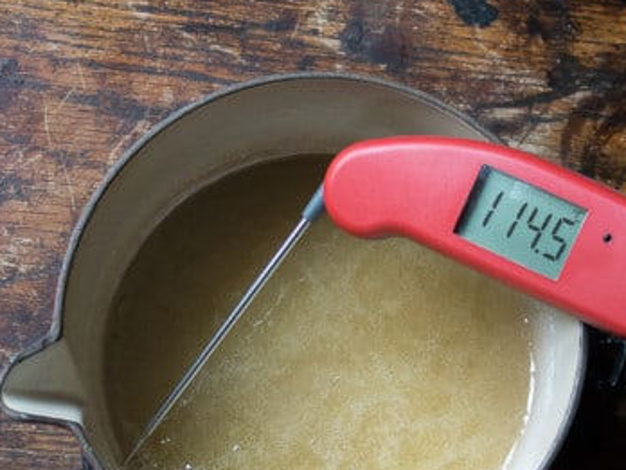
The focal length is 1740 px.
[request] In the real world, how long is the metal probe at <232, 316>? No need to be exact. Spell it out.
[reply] Eleven centimetres.
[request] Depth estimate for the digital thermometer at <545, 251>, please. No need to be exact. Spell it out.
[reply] Fifty-four centimetres.
